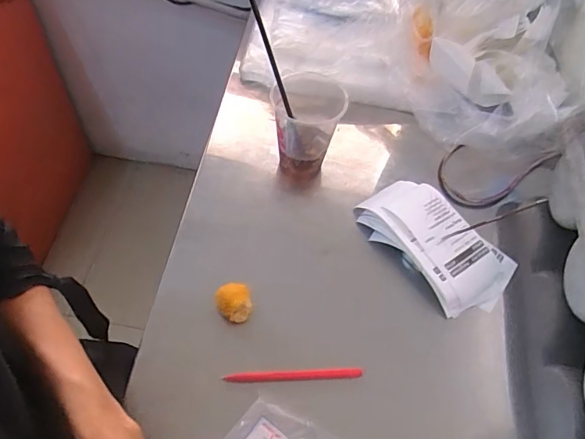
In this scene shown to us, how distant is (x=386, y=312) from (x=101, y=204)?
1499 millimetres

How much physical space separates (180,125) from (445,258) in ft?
4.067

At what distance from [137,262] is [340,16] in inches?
51.59

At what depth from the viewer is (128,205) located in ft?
5.732

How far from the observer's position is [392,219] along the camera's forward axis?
0.533 meters

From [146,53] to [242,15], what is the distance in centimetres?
42.1

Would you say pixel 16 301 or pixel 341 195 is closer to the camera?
pixel 16 301

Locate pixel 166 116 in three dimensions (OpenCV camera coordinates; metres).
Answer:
(-0.424, -0.346, 1.549)

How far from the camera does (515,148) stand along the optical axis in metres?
0.612

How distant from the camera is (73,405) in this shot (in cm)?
30.4

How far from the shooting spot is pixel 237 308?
1.541 ft

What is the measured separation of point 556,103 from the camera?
0.646 meters

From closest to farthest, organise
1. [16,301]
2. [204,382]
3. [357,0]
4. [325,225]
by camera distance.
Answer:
[16,301] < [204,382] < [325,225] < [357,0]

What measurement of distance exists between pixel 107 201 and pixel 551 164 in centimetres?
153.8

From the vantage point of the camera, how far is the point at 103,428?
0.304 metres

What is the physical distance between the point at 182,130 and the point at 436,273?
1258mm

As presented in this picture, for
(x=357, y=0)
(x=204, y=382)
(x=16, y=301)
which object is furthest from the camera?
(x=357, y=0)

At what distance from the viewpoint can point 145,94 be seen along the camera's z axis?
1498mm

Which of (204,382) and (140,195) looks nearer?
(204,382)

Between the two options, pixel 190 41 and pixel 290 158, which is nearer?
pixel 290 158

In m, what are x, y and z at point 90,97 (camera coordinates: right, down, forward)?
(-0.679, -0.412, 1.548)

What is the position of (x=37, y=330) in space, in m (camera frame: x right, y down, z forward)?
(-0.184, 0.080, 0.332)

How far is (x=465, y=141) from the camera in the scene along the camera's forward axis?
1.941 feet
